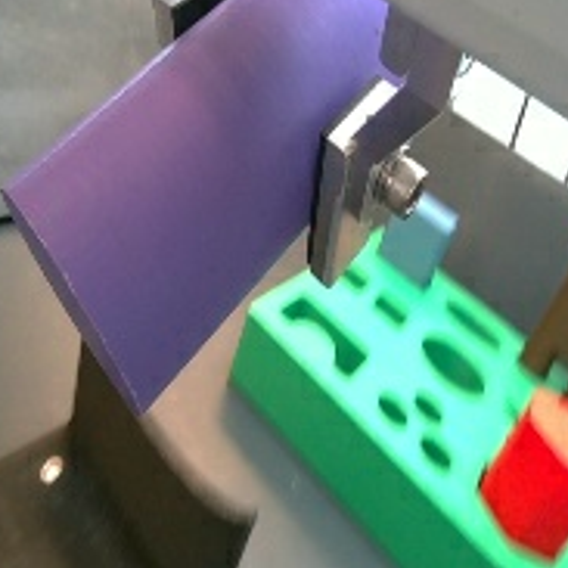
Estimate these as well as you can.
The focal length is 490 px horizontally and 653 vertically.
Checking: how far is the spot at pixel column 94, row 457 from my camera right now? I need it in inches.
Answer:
About 10.3in.
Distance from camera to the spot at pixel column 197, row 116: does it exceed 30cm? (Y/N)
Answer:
N
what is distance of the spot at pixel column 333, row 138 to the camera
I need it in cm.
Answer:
Its depth is about 12.0cm.
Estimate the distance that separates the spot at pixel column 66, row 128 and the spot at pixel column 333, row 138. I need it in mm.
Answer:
Roughly 374mm.
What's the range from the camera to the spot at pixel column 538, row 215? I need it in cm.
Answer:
The depth is 51.6cm.
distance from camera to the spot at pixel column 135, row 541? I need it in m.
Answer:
That's 0.242m.
